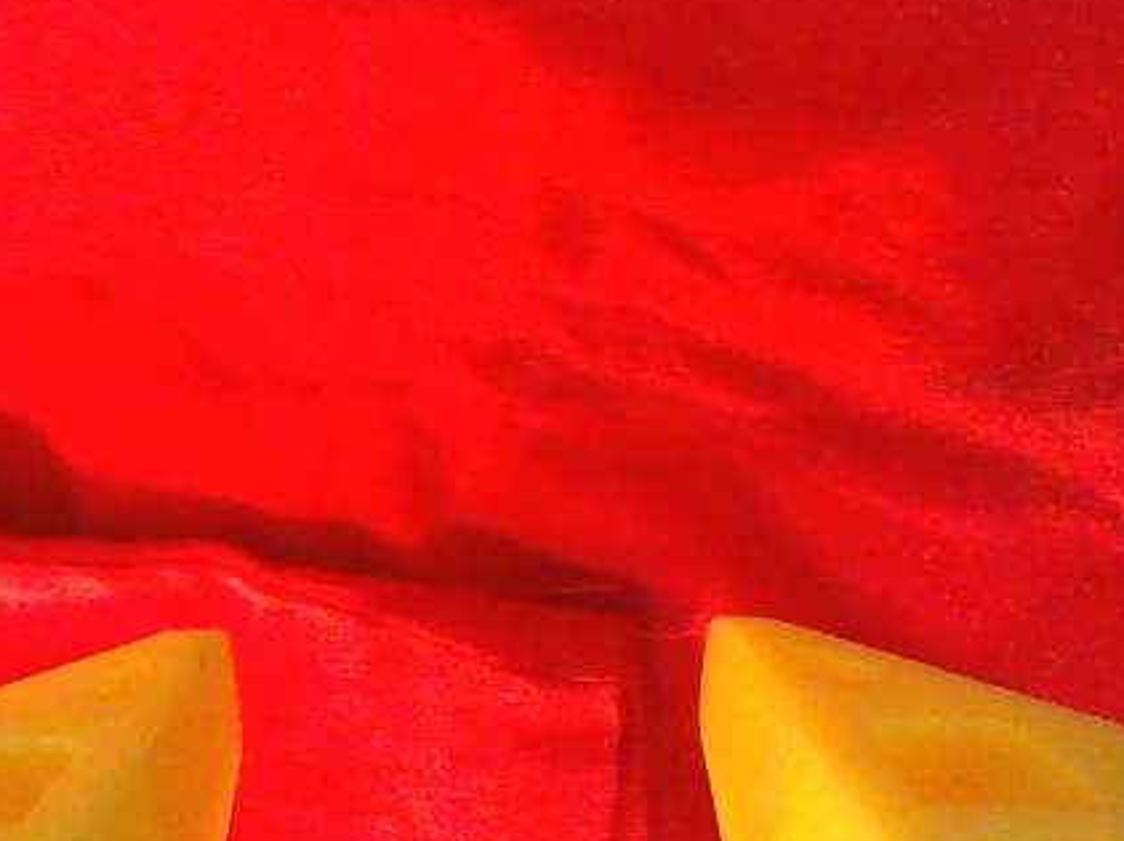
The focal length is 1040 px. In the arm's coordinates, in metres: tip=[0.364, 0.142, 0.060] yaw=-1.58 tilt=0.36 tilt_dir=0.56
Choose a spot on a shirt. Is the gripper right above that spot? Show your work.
Shirt: at (456, 307)
Spot straight below the gripper: (529, 517)
Gap right in the image ≈ -0.008 m
Gap up in the image ≈ 0.028 m
Image right, in the arm's axes = (cos(yaw), sin(yaw)) = (cos(-1.58), sin(-1.58)) = (-0.009, -1.000)
Image up, in the arm's axes = (-sin(yaw), cos(yaw)) = (1.000, -0.009)
Move = gap right · image right + gap up · image up = -0.008 · (-0.009, -1.000) + 0.028 · (1.000, -0.009) = (0.028, 0.008) m
Goal = tip + move = (0.364, 0.142) + (0.028, 0.008) = (0.392, 0.150) m
Length of the move = √(0.028² + 0.008²) = 0.029 m
Lined up (within 0.02 m)? 0.029 ≥ 0.02, so no
